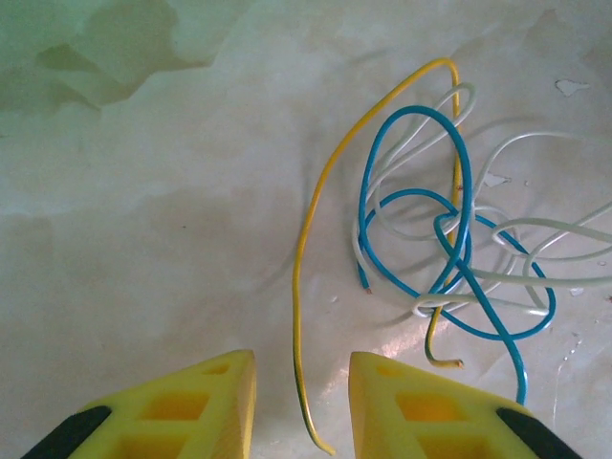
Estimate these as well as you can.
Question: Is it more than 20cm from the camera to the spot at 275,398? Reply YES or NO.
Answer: NO.

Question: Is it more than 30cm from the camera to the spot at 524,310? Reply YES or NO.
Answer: NO.

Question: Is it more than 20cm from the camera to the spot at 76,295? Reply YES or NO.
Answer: NO.

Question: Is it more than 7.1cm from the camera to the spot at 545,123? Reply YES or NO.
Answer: YES.

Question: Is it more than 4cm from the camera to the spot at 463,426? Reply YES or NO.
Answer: YES.

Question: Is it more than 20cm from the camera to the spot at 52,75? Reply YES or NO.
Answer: NO.

